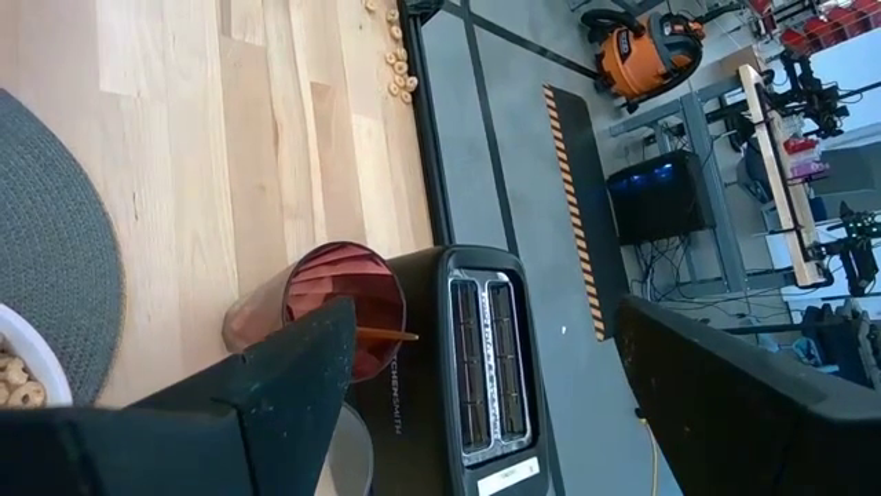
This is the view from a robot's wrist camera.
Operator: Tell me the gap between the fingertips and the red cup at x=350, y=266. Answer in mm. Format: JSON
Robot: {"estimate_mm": 218}
